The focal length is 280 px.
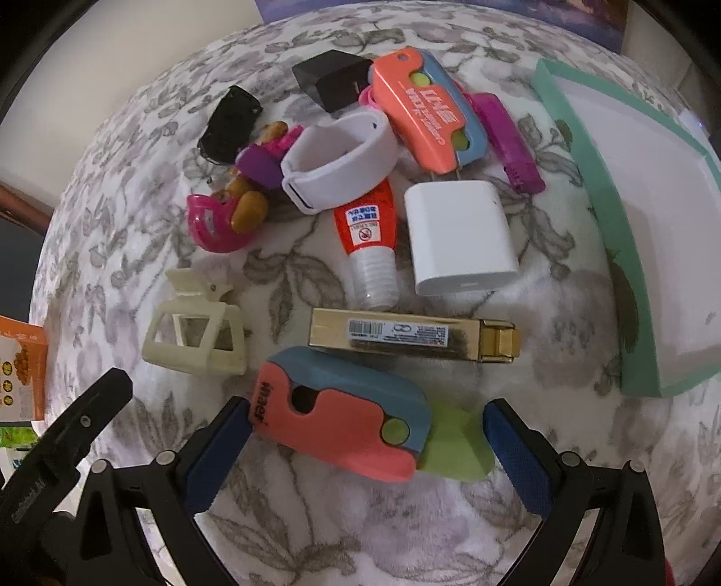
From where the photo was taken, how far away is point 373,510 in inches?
4.21

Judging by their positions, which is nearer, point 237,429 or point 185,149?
point 237,429

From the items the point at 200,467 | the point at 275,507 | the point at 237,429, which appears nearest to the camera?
the point at 200,467

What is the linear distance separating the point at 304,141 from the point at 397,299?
85 mm

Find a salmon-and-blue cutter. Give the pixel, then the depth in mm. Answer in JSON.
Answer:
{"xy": [343, 419], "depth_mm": 97}

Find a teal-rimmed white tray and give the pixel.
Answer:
[631, 271]

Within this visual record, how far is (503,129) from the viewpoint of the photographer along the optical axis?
0.118 metres

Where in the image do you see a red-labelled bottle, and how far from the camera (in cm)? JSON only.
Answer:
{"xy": [367, 239], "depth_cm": 10.9}

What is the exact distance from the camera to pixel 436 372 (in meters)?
0.114

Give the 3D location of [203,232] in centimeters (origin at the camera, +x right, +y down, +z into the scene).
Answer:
(-7.6, -4.0, 11.0)

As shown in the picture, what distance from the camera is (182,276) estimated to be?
0.110 m

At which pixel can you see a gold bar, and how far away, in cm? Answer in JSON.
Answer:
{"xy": [406, 336], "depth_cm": 9.9}

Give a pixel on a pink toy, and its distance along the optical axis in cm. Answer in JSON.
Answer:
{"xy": [225, 217], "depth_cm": 11.0}

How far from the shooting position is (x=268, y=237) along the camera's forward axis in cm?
13.6

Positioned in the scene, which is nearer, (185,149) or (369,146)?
(369,146)

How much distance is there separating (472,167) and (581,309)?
93 millimetres

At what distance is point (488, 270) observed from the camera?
0.093 meters

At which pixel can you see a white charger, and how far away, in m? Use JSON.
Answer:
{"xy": [458, 237], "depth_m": 0.096}

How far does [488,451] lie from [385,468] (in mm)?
44

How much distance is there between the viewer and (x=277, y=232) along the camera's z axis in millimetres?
136

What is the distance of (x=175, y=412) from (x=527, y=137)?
273 mm

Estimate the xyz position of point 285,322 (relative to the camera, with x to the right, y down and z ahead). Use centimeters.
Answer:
(-3.8, 0.2, 12.7)

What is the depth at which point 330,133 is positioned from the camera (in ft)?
0.382
